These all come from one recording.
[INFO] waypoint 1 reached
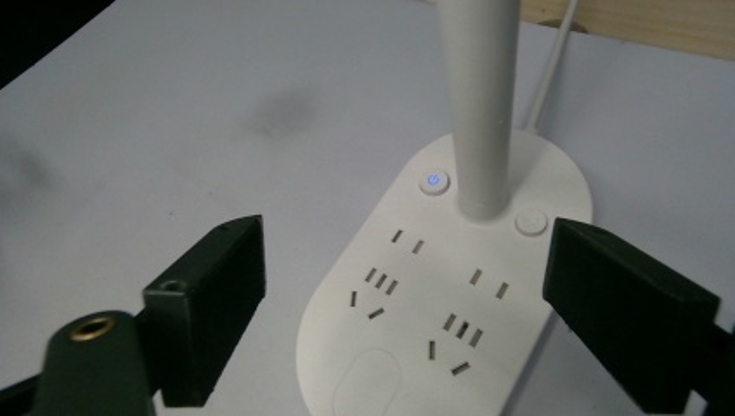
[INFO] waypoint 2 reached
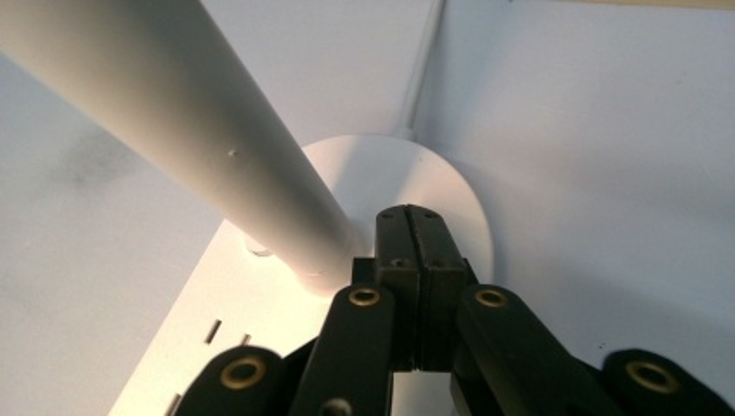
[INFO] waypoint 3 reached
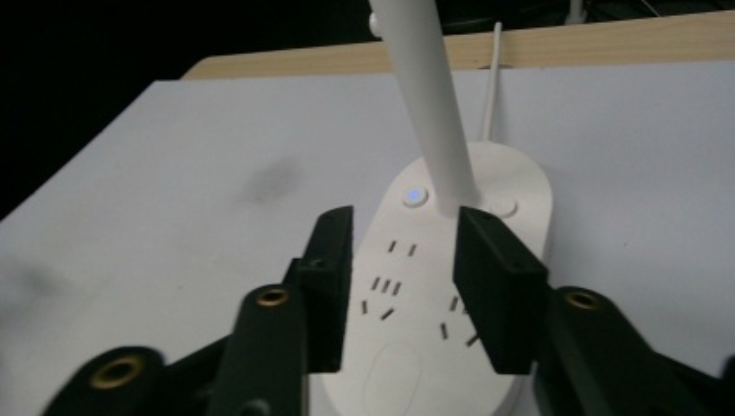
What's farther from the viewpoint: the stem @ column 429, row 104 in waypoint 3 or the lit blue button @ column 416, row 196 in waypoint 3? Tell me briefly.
The lit blue button, by depth.
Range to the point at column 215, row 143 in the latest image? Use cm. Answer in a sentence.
I'd say 42.1 cm.
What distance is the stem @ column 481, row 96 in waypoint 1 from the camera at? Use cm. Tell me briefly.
Estimated at 11.7 cm.
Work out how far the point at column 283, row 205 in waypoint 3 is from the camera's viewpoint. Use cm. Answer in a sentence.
The camera is 31.4 cm from the point at column 283, row 205 in waypoint 3.
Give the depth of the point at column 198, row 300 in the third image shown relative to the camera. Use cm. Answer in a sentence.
Its depth is about 28.4 cm.
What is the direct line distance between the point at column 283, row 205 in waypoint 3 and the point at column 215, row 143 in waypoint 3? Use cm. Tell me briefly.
16.3 cm
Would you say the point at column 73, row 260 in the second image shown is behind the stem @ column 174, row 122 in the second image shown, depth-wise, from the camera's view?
Yes
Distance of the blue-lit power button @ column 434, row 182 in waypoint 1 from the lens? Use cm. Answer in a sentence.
The depth is 19.8 cm.
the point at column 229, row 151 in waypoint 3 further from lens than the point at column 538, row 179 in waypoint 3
Yes
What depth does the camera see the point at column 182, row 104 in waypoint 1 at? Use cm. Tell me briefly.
About 35.1 cm.
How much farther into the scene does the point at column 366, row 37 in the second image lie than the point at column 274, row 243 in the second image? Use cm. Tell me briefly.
Something like 11.8 cm.
